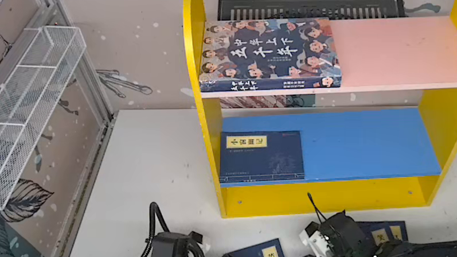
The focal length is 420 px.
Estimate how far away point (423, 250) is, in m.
0.618
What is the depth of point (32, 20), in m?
0.919
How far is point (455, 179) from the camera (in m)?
1.081
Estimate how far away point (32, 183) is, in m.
0.940
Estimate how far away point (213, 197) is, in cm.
93.7
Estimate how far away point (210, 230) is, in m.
0.999
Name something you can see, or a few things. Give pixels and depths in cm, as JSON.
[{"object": "illustrated colourful cover book", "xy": [239, 55], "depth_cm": 71.6}, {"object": "yellow shelf with coloured boards", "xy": [380, 144], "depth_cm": 96.4}, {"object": "black slotted vent panel", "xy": [237, 1], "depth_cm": 93.1}, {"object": "white wire mesh basket", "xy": [11, 112], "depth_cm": 80.3}]
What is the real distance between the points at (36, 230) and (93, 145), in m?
0.328
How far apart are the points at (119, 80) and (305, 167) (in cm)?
62.0
